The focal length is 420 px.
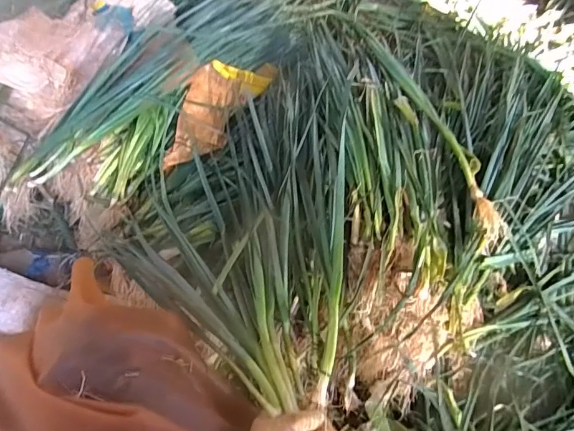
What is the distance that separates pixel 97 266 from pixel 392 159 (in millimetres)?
573

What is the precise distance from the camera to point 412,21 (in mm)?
1182

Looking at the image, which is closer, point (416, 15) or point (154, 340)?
point (154, 340)

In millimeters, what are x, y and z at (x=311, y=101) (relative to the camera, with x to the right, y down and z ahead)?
(49, -228, 837)

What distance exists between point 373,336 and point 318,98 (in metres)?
0.464

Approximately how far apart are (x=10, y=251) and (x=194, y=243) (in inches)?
17.13

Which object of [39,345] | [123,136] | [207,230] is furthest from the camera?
[123,136]

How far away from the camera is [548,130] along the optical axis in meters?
0.925

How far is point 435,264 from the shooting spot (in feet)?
2.267

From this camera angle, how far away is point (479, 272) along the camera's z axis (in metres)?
0.760

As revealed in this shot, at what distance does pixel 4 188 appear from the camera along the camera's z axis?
2.858 ft

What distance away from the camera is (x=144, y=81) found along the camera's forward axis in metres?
0.868

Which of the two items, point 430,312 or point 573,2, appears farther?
point 573,2

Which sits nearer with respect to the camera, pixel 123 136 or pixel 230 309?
pixel 230 309

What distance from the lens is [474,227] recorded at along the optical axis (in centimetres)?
76.0

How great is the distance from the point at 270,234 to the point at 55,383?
0.358 metres

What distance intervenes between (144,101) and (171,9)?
33.5 cm

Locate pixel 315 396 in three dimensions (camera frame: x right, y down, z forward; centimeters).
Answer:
(3.3, 21.2, 48.6)

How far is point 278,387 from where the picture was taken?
0.490 metres

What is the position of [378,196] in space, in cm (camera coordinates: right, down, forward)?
(15.7, -3.2, 71.5)

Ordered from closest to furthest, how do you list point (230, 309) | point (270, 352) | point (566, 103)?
1. point (270, 352)
2. point (230, 309)
3. point (566, 103)

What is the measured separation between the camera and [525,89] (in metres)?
0.976

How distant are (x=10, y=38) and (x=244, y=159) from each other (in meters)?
0.516
